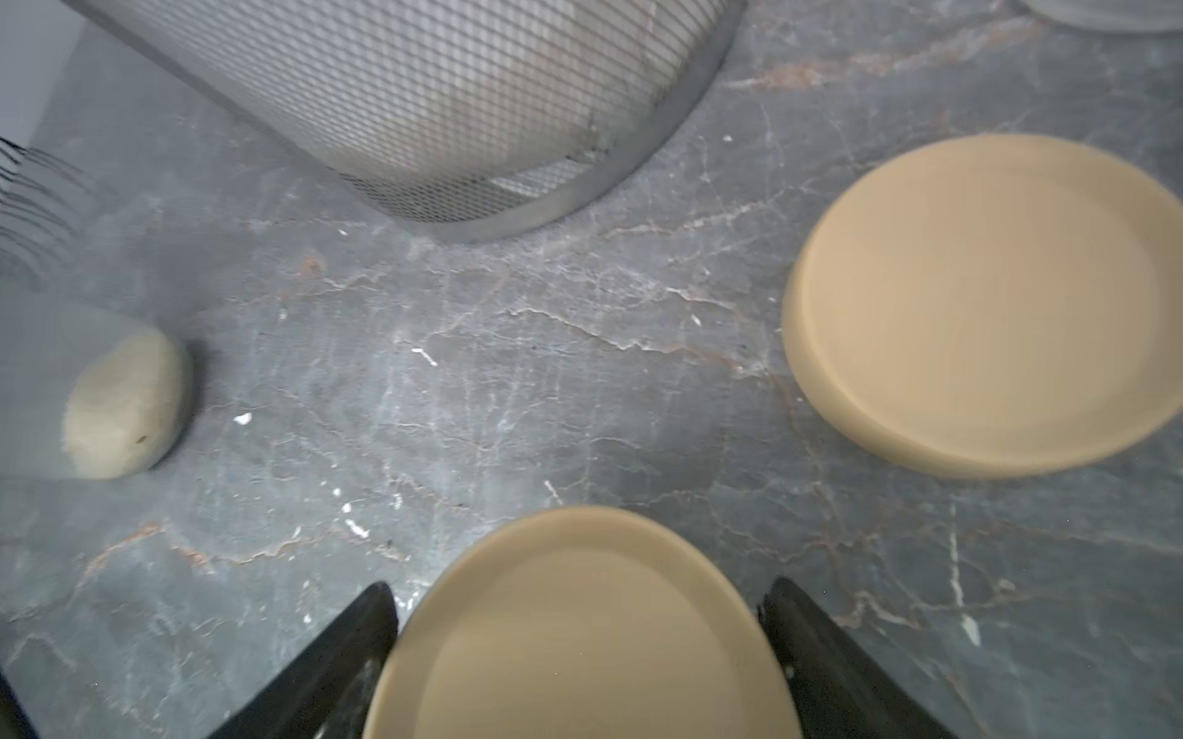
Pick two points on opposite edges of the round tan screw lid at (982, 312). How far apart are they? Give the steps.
Actual size ~ 8.1 cm
Endpoints: (982, 135), (982, 476)
Size in the image = 476 - 135 = 341 px
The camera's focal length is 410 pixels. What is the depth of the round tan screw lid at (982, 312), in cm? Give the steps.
Distance from the camera = focal length * actual size / size in the image = 410 * 8.1 / 341 = 9.7 cm
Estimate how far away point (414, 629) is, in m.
0.084
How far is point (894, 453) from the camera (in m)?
0.109
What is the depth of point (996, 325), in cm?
9.9
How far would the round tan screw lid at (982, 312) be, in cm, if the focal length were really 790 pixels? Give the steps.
Distance from the camera = focal length * actual size / size in the image = 790 * 8.1 / 341 = 18.8 cm
